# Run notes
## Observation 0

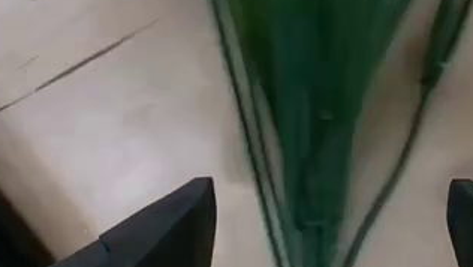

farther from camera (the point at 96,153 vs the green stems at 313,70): the point at 96,153
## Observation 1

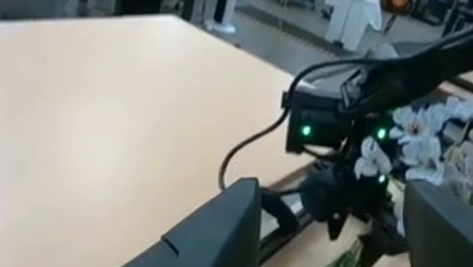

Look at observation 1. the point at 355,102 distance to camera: 20 inches
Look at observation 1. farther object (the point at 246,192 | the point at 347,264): the point at 347,264
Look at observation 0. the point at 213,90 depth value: 5 inches
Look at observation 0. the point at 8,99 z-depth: 5 inches
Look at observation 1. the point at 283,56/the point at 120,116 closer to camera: the point at 120,116
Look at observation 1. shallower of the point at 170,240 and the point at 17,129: the point at 170,240
